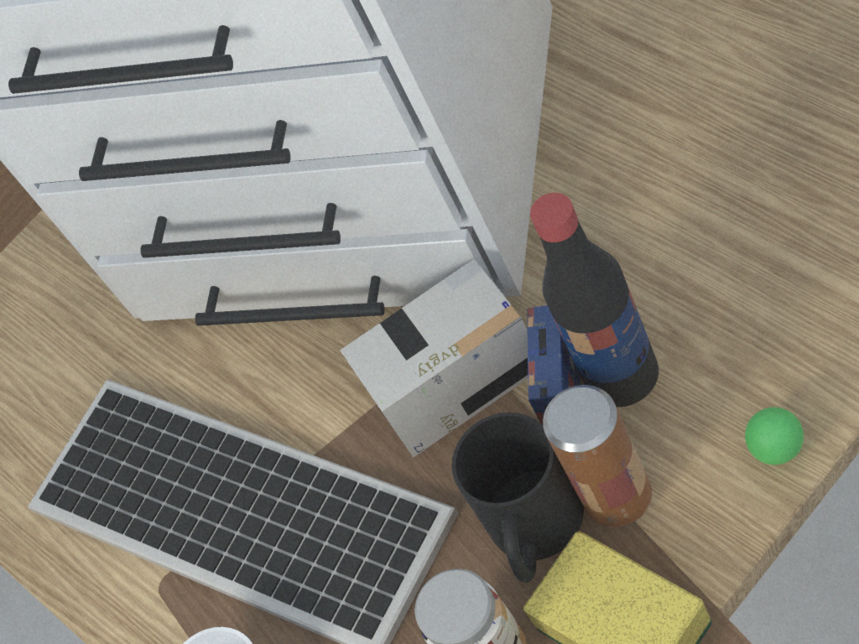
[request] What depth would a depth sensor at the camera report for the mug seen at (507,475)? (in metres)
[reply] That's 1.35 m.
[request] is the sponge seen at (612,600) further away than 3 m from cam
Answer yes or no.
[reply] No
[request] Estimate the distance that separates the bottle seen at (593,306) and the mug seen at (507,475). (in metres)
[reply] 0.17 m
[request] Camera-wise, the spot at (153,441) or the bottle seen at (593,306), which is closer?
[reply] The bottle seen at (593,306).
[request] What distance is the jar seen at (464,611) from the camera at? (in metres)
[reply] Approximately 1.21 m.
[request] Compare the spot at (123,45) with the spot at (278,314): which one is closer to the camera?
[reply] The spot at (123,45), it seems.
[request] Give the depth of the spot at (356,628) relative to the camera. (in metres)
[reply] Close to 1.32 m.
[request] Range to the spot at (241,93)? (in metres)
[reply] About 1.24 m.
